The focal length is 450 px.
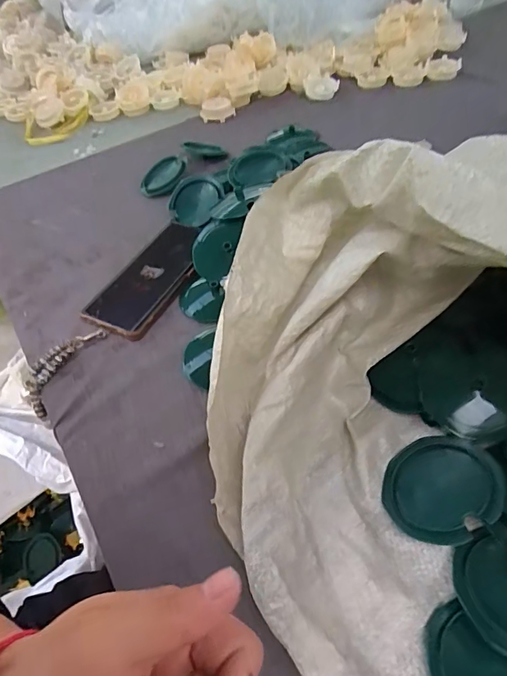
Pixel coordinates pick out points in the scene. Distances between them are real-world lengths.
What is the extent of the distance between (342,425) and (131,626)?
22.2 centimetres

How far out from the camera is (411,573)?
27.9 cm

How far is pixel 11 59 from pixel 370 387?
44.23 inches

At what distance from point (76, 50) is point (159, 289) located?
0.84 m

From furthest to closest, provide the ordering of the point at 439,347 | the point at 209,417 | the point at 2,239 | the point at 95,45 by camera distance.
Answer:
the point at 95,45 > the point at 2,239 > the point at 439,347 > the point at 209,417

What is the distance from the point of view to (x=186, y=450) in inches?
13.61

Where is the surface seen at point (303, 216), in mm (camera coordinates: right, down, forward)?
(39, -96, 353)

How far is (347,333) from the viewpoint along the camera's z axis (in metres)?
0.35

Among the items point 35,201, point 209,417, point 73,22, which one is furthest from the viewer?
point 73,22

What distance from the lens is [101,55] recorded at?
0.97 m

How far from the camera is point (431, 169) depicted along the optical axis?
25.7cm

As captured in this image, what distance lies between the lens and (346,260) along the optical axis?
0.31 m

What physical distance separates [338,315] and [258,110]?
603mm

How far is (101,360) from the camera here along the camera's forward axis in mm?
413

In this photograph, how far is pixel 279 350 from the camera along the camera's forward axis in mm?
322

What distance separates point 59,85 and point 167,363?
2.308 feet

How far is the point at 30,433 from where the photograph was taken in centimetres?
54.4

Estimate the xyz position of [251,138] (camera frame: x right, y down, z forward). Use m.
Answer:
(-0.003, -0.341, 0.763)

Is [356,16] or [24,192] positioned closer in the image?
[24,192]

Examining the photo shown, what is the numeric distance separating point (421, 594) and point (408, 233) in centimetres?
22.5

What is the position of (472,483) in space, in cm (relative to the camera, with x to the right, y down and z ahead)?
(14.0, 9.3, 28.5)

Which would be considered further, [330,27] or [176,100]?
[330,27]
